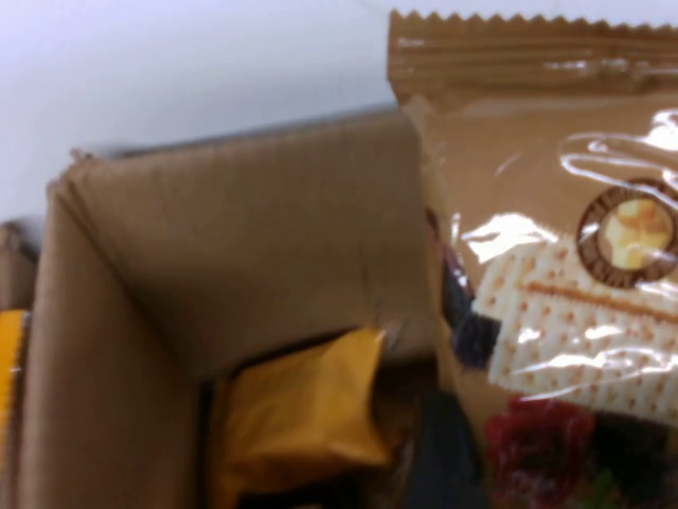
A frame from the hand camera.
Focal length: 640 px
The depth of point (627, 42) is 105 mm.
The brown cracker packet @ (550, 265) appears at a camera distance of 108 mm.
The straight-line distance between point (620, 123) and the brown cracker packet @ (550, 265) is 26 mm.
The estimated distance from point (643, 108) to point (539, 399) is 51 mm.
